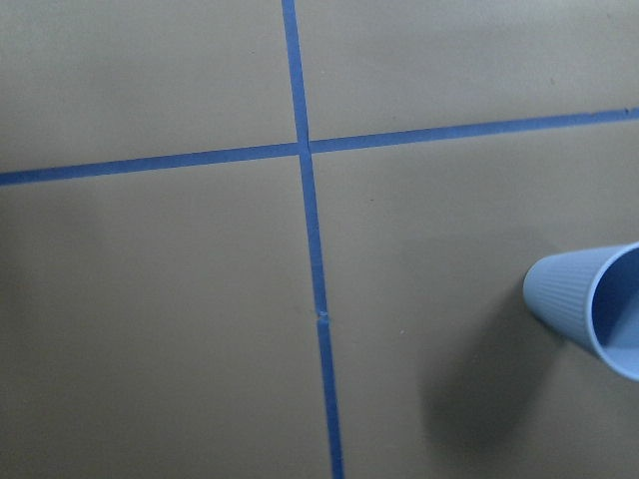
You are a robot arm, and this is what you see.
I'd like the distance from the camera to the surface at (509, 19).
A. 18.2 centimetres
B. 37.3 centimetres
B. 37.3 centimetres

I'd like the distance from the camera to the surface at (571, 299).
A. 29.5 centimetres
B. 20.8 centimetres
A. 29.5 centimetres

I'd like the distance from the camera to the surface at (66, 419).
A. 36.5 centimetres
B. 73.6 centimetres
A. 36.5 centimetres

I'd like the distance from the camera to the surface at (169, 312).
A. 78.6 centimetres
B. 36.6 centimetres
B. 36.6 centimetres

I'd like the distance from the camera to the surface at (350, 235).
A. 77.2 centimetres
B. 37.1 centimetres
B. 37.1 centimetres

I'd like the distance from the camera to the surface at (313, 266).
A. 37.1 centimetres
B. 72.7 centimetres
A. 37.1 centimetres

